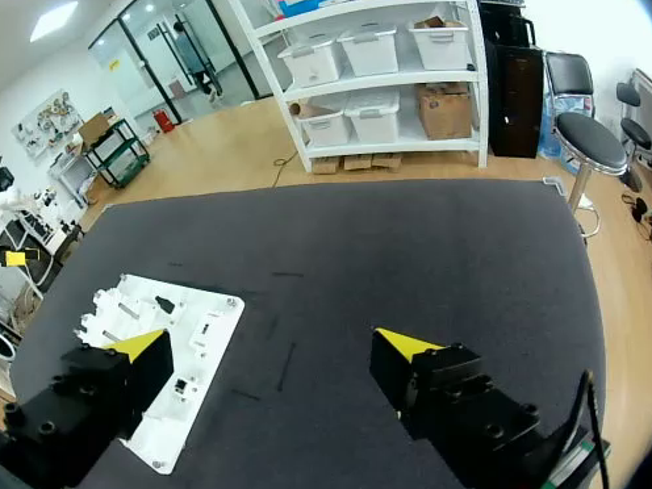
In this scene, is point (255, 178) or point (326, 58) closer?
point (326, 58)

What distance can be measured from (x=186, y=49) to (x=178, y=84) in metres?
0.55

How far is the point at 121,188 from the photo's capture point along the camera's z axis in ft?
8.51

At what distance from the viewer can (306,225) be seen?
411mm

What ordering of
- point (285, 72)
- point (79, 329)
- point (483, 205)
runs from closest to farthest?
point (483, 205) → point (79, 329) → point (285, 72)

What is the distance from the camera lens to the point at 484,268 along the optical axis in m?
0.29

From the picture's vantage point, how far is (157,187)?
88.36 inches

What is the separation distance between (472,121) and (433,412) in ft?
5.26

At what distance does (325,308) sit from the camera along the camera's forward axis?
0.32 m

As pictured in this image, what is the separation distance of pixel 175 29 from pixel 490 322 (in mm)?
3832

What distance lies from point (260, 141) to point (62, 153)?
2.87 meters

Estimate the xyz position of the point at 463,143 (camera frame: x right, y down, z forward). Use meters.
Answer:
(0.744, -0.515, 1.278)

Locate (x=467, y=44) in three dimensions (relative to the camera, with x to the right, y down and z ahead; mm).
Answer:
(677, -868, 881)

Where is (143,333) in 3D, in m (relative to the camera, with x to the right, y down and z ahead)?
(-0.262, 0.135, 0.331)

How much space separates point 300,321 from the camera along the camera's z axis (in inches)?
12.29

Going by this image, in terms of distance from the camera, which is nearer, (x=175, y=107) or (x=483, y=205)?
(x=483, y=205)

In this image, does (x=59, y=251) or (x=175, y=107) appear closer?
(x=59, y=251)

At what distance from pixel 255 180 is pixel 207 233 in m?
1.41

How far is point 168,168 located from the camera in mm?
2414

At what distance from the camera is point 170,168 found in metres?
2.40

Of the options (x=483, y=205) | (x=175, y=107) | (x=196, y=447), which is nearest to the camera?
(x=196, y=447)

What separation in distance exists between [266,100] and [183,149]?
1.09m

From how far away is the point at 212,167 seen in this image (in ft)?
6.89
